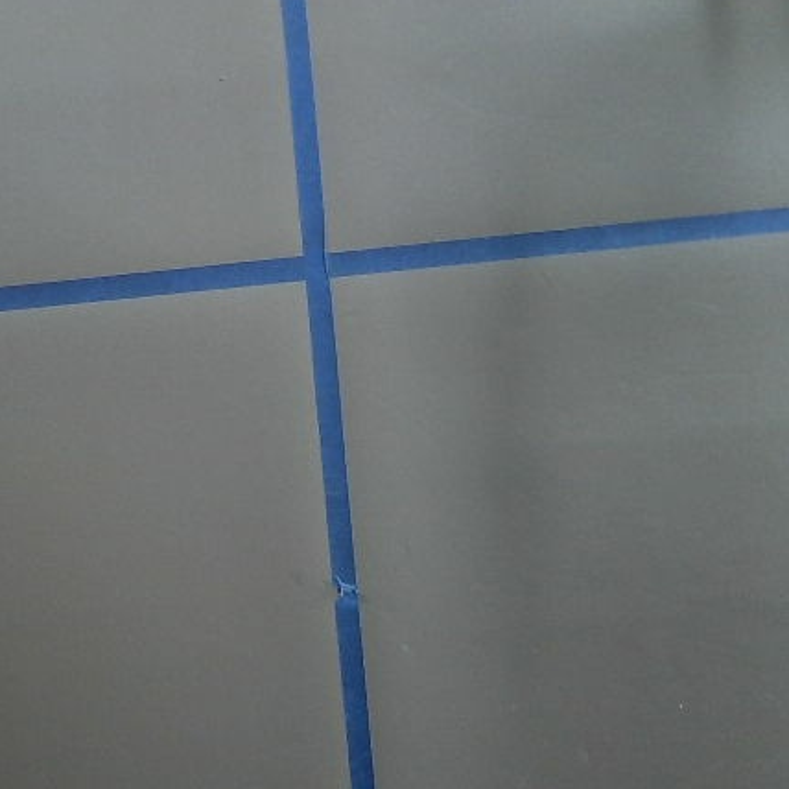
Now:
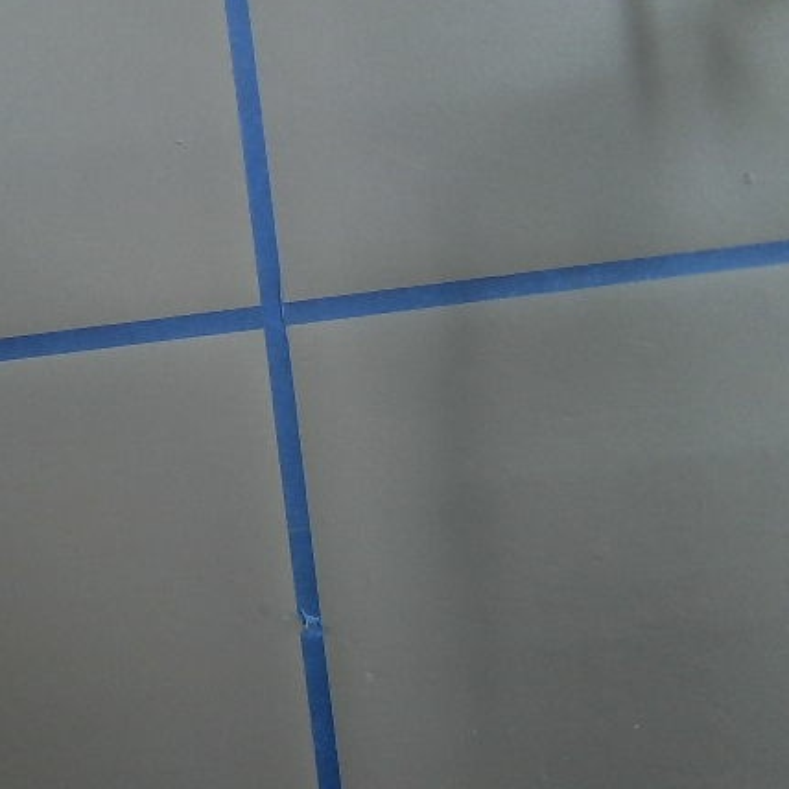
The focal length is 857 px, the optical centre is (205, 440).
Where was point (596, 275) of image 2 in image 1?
[658, 232]
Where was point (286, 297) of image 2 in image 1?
[330, 247]
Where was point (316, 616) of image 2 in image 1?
[351, 584]
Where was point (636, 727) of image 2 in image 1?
[682, 706]
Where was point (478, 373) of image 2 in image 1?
[530, 333]
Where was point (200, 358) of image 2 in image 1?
[237, 310]
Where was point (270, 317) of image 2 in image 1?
[312, 269]
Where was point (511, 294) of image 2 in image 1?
[568, 250]
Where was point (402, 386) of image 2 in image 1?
[450, 345]
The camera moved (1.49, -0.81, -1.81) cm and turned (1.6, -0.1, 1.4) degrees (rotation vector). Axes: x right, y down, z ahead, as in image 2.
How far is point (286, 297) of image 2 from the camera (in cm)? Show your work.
Same point in image 1: (330, 247)
Lens distortion: small
Corrected for the turn = (330, 247) rotated by (-1.6, 0.1, -1.4) degrees = (326, 269)
Shift in x = 326 − 286 = 40 px
Pixels from centre = 326 − 205 = 121 px
Depth = (focal length × move right − pixels from centre × move ahead) ÷ shift = (857 × 1.49 − 121 × (-1.81)) ÷ 40 = (1276.93 − (-219.01)) ÷ 40 = 1495.94 ÷ 40 = 37.4 cm
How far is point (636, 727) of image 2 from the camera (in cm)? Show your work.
Same point in image 1: (682, 706)
Lens distortion: small
Corrected for the turn = (682, 706) rotated by (-1.6, 0.1, -1.4) degrees = (695, 721)
Shift in x = 695 − 636 = 59 px
Pixels from centre = 695 − 205 = 490 px
Depth = (focal length × move right − pixels from centre × move ahead) ÷ shift = (857 × 1.49 − 490 × (-1.81)) ÷ 59 = (1276.93 − (-886.9)) ÷ 59 = 2163.83 ÷ 59 = 36.7 cm
